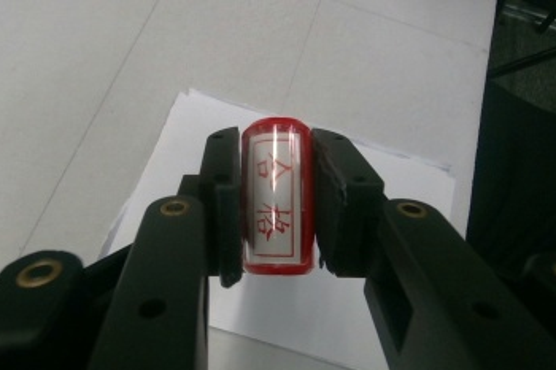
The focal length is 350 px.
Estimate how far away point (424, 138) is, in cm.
18.5
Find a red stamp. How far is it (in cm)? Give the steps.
Pixel: (277, 197)
Opposite edges: (278, 118), (278, 273)
Span in pixels = 273 - 118 = 155 px
Actual span ~ 4.7 cm
Depth = focal length * actual span / span in pixels = 350 * 4.7 / 155 = 10.6 cm
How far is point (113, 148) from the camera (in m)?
0.172
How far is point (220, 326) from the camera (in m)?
0.149
